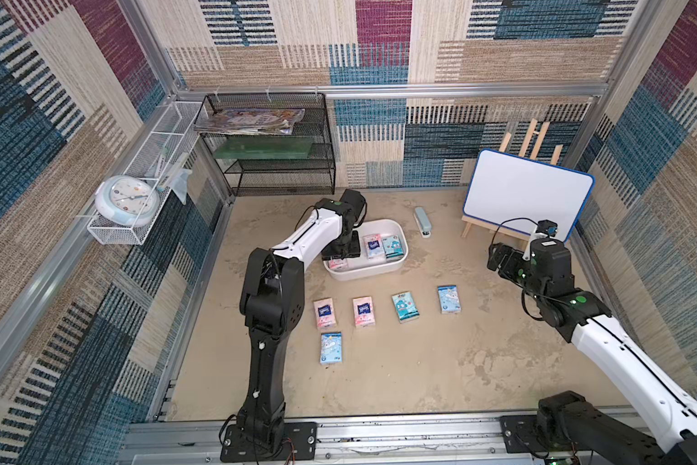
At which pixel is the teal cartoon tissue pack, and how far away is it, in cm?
(404, 304), 92.5 cm
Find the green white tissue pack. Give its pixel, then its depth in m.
(392, 245), 1.041 m
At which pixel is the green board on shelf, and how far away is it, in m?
(233, 147), 1.002 m
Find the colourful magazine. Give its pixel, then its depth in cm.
(220, 123), 84.4 cm
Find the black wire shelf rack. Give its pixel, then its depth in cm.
(243, 177), 115.7 cm
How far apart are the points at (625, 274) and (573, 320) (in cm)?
53.9
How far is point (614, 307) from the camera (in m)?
0.99
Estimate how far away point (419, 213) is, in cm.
111.2
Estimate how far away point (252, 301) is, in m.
0.57
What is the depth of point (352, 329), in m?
0.91
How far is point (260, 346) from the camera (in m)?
0.59
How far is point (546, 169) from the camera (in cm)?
89.6
